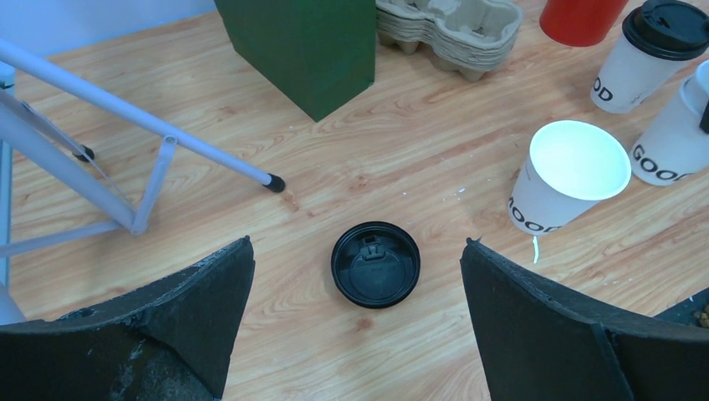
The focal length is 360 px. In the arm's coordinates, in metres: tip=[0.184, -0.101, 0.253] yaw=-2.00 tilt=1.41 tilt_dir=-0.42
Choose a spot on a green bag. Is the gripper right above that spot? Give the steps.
Green bag: at (303, 39)
Going straight down, the gripper lands at: (367, 343)
Error right in the picture ~ -0.065 m
Error up in the picture ~ 0.283 m
Picture right, in the arm's axes = (cos(yaw), sin(yaw)) = (cos(-2.00), sin(-2.00)) = (-0.416, -0.909)
Picture up, in the arm's axes = (-sin(yaw), cos(yaw)) = (0.909, -0.416)
Move = error right * picture right + error up * picture up = -0.065 * (-0.416, -0.909) + 0.283 * (0.909, -0.416) = (0.284, -0.059) m
Goal = tip + move = (0.184, -0.101) + (0.284, -0.059) = (0.468, -0.160) m
Length of the move = sqrt(0.284**2 + (-0.059)**2) = 0.290 m
Lined up (within 0.02 m)? 0.290 >= 0.02, so no
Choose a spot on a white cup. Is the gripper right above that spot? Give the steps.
White cup: at (670, 148)
Going straight down, the gripper lands at: (367, 343)
Error right in the picture ~ 0.332 m
Error up in the picture ~ 0.190 m
Picture right, in the arm's axes = (cos(yaw), sin(yaw)) = (cos(-2.00), sin(-2.00)) = (-0.416, -0.909)
Picture up, in the arm's axes = (-sin(yaw), cos(yaw)) = (0.909, -0.416)
Move = error right * picture right + error up * picture up = 0.332 * (-0.416, -0.909) + 0.190 * (0.909, -0.416) = (0.035, -0.381) m
Goal = tip + move = (0.184, -0.101) + (0.035, -0.381) = (0.219, -0.482) m
Length of the move = sqrt(0.035**2 + (-0.381)**2) = 0.383 m
Lined up (within 0.02 m)? 0.383 >= 0.02, so no
